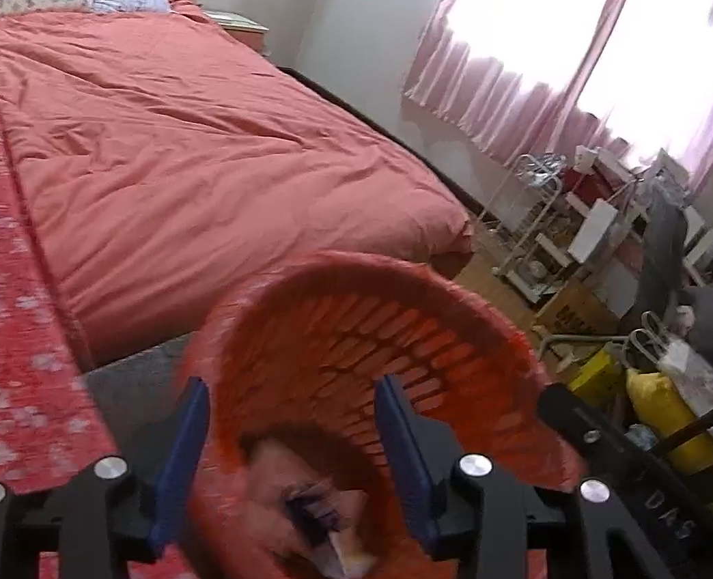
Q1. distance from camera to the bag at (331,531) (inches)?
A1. 13.1 in

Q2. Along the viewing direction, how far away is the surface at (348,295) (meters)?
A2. 0.321 m

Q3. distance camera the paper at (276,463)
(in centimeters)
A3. 41.1 cm

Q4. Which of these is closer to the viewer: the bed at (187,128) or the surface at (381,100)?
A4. The bed at (187,128)

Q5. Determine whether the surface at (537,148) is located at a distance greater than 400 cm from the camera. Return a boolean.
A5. False

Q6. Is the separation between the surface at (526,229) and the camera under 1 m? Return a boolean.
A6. False

